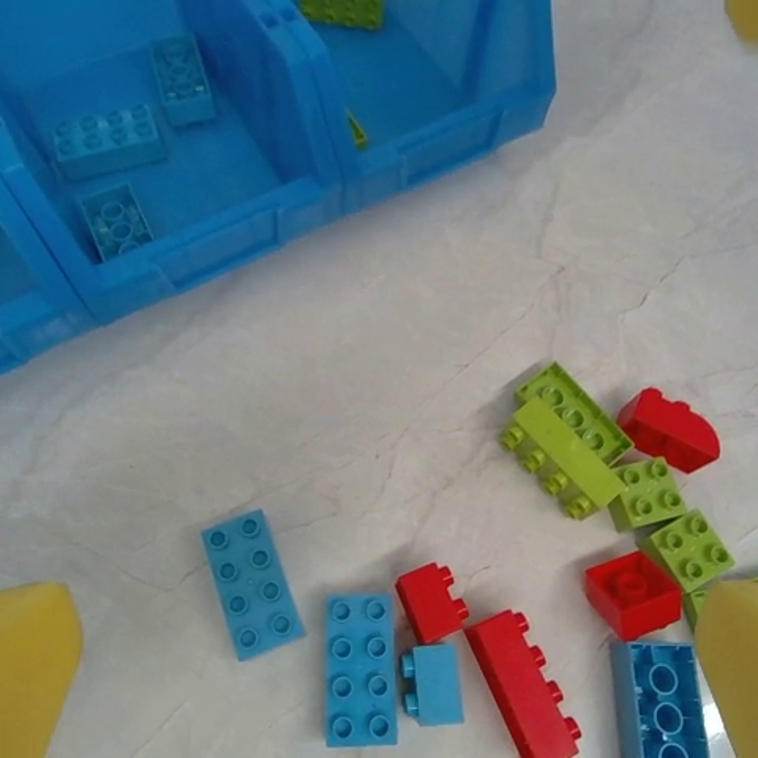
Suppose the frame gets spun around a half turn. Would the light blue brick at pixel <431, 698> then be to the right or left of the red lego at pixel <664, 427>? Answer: right
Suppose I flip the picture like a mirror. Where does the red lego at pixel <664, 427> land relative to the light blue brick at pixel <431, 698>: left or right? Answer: left
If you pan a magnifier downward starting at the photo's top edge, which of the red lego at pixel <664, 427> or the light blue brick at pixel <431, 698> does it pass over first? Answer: the red lego
